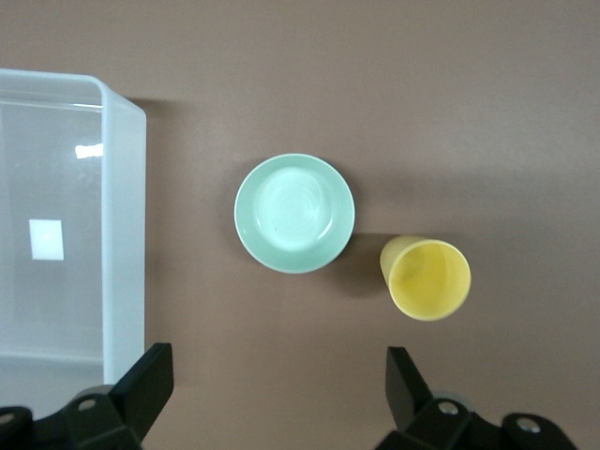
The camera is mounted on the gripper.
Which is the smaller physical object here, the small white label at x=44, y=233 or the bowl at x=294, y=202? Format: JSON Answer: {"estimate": "small white label"}
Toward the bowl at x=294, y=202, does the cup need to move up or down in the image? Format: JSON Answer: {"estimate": "up"}
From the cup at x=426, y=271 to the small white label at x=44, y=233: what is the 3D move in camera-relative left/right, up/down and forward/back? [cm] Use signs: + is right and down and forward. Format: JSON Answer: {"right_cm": -42.4, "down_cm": -4.2, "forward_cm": -0.1}
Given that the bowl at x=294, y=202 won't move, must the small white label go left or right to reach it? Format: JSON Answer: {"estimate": "right"}
